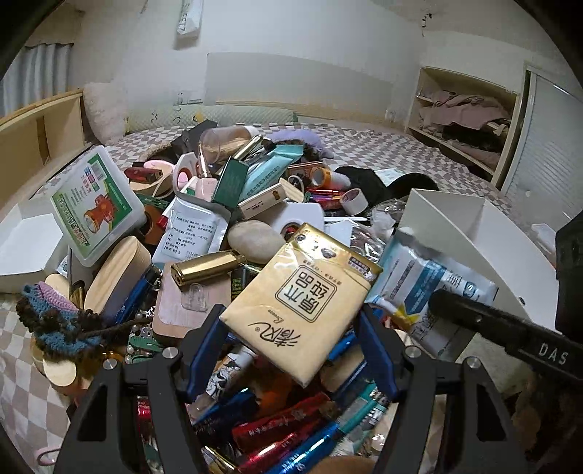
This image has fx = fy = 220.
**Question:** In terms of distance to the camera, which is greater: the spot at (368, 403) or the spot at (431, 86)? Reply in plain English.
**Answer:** Measured from the camera, the farther of the spot at (368, 403) and the spot at (431, 86) is the spot at (431, 86).

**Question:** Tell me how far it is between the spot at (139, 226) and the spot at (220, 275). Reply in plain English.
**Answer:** Measured in 3D, the distance from the spot at (139, 226) to the spot at (220, 275) is 0.119 meters.

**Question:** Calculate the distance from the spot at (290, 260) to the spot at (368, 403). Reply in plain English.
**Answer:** The 3D distance between the spot at (290, 260) and the spot at (368, 403) comes to 0.144 meters.

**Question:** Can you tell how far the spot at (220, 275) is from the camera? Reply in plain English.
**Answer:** The depth of the spot at (220, 275) is 0.195 meters.

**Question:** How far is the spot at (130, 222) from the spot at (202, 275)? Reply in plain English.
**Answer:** The straight-line distance between the spot at (130, 222) and the spot at (202, 275) is 0.093 meters.

